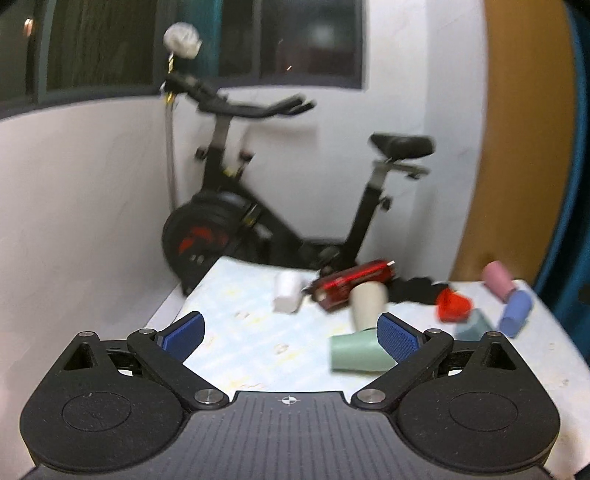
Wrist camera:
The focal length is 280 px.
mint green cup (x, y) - (356, 351)
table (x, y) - (229, 295)
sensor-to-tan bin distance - not in this picture
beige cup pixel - (367, 301)
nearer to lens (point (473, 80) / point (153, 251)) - point (473, 80)
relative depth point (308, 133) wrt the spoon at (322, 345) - can't see any spoon
